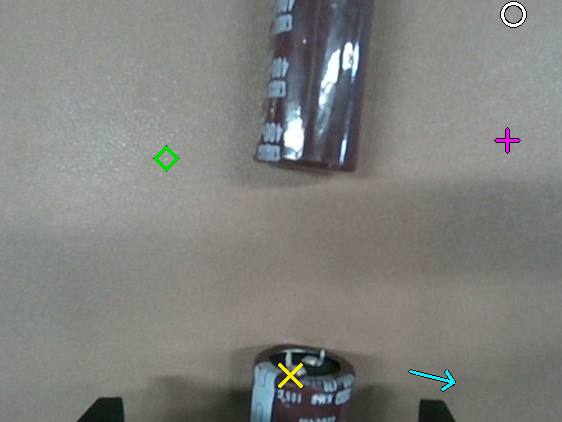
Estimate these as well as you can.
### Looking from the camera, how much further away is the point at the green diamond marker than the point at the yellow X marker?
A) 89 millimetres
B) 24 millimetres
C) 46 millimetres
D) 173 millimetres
B) 24 millimetres

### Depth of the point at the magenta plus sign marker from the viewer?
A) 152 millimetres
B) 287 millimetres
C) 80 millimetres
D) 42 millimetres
A) 152 millimetres

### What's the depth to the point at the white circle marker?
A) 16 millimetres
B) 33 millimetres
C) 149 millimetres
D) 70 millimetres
C) 149 millimetres

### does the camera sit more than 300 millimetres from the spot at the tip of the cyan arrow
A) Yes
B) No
B) No

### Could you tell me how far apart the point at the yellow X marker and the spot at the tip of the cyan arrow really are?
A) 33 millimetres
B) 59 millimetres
B) 59 millimetres

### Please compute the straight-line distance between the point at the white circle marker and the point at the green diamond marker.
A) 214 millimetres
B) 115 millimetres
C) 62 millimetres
B) 115 millimetres

